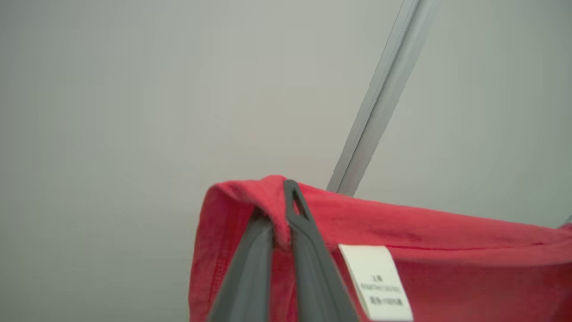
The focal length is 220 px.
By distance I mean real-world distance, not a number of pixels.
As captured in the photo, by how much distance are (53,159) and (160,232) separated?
0.670 ft

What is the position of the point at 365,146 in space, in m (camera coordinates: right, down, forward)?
(0.170, -0.053, 0.467)

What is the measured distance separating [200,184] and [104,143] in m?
0.161

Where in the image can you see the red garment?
[447, 250]

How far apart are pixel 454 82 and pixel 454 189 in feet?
0.937

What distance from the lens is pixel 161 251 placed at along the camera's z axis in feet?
1.422

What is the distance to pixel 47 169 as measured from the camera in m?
0.327

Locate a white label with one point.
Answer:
[378, 281]

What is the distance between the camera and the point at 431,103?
449mm

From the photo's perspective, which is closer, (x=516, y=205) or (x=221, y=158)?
(x=221, y=158)

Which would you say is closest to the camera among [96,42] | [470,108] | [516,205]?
[96,42]

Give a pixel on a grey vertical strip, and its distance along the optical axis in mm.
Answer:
[380, 103], 424 mm

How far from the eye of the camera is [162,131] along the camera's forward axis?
35.2 cm

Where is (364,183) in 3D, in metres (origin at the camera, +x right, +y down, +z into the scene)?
(0.182, 0.029, 0.503)

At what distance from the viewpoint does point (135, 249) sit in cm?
41.7

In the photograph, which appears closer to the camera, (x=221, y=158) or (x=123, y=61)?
(x=123, y=61)

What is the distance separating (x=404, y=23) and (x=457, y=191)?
454 millimetres

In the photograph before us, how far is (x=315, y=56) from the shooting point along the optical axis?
14.39 inches

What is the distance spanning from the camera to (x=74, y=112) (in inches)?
12.14

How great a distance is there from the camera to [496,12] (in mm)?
372
